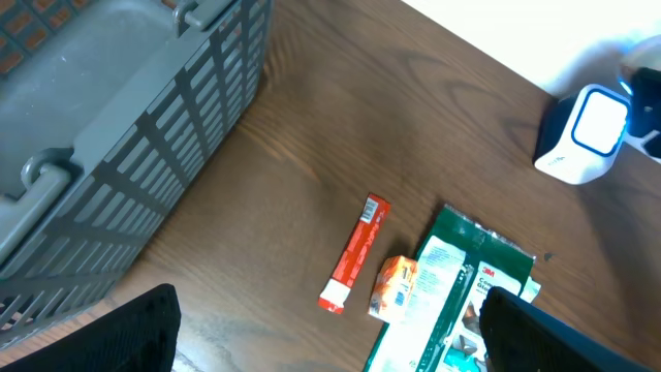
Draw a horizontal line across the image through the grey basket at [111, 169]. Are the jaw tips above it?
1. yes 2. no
2
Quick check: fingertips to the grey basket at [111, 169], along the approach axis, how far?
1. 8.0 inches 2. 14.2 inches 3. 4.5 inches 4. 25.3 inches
3
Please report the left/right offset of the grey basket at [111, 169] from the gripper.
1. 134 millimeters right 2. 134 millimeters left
2
